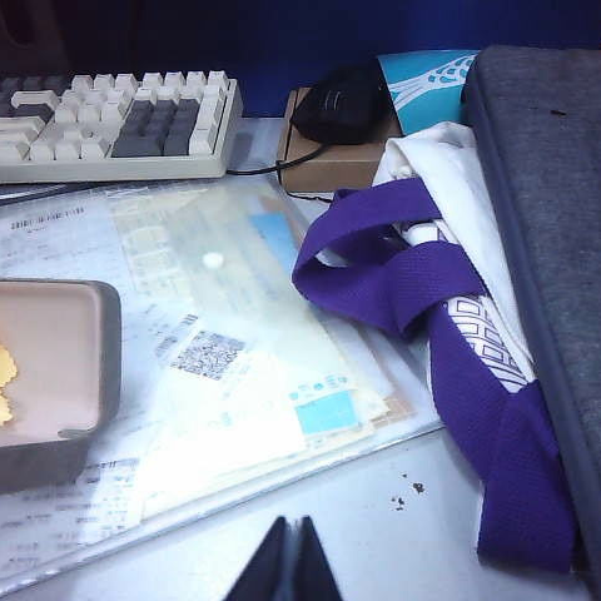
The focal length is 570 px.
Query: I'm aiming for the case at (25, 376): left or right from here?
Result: left
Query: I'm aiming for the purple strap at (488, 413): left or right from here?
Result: right
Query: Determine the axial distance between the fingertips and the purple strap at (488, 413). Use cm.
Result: 11.5 cm
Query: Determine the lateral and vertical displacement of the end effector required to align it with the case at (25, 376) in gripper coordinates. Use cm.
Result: left 13.0 cm, down 7.4 cm
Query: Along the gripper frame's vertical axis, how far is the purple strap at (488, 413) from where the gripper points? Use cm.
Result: down 8.2 cm
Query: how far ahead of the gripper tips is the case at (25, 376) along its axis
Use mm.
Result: 126 mm
